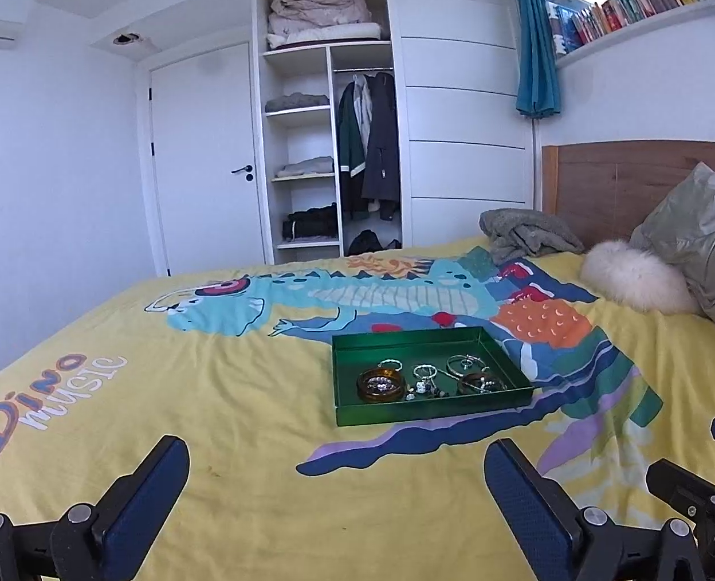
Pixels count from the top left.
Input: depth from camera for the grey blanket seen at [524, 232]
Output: 100.2 cm
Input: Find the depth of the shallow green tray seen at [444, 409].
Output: 46.8 cm
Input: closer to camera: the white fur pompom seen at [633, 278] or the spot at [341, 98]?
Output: the white fur pompom seen at [633, 278]
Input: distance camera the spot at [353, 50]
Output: 163.9 cm
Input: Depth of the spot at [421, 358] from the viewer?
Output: 62.7 cm
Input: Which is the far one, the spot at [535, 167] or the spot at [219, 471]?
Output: the spot at [535, 167]
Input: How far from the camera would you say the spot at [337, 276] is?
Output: 114.2 cm
